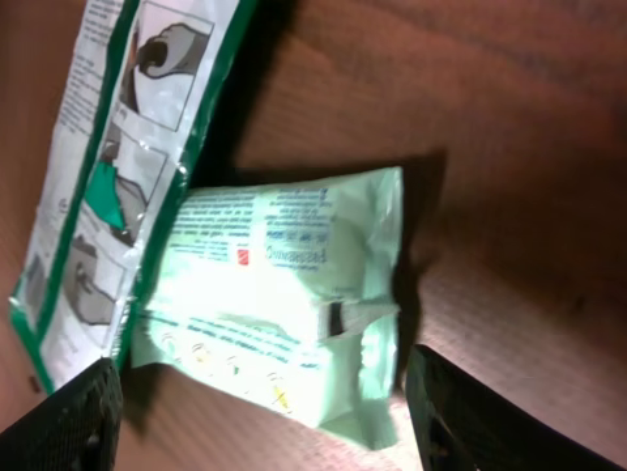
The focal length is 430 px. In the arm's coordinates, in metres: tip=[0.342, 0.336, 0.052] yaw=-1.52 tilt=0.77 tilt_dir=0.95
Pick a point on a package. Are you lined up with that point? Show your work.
Package: at (269, 318)
Going straight down, the gripper lands at: (323, 357)
Offset right in the picture ≈ -0.020 m
Offset up in the picture ≈ 0.009 m
Picture right, in the arm's axes = (cos(yaw), sin(yaw)) = (cos(-1.52), sin(-1.52)) = (0.051, -0.999)
Picture up, in the arm's axes = (-sin(yaw), cos(yaw)) = (0.999, 0.051)
Move = offset right * picture right + offset up * picture up = -0.020 * (0.051, -0.999) + 0.009 * (0.999, 0.051) = (0.008, 0.020) m
New position = tip + move = (0.342, 0.336) + (0.008, 0.020) = (0.350, 0.356) m
Distance to move = sqrt(0.008^2 + 0.020^2) = 0.022 m
Lined up (within 0.02 m)? 0.022 >= 0.02, so no
